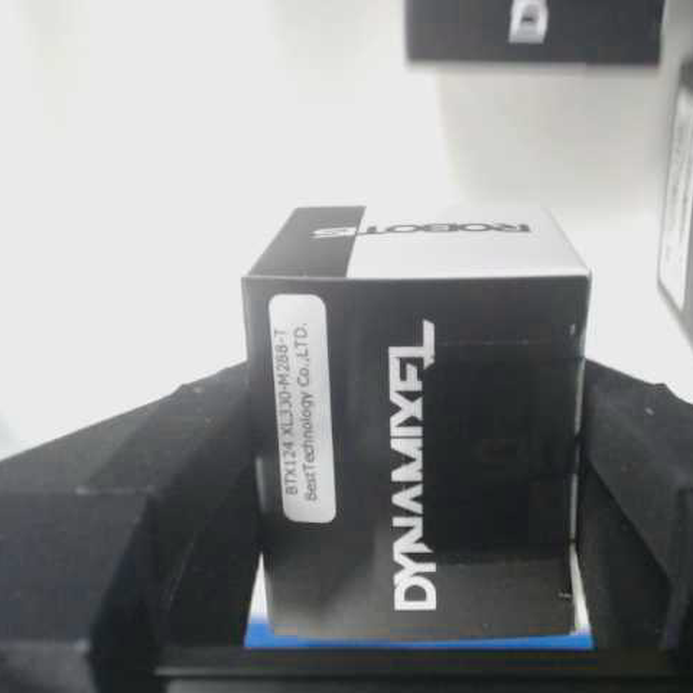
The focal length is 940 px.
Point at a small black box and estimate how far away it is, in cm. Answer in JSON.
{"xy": [596, 32], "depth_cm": 17.2}
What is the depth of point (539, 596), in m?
0.134
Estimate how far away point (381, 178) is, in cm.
23.9
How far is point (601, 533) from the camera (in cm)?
12.6
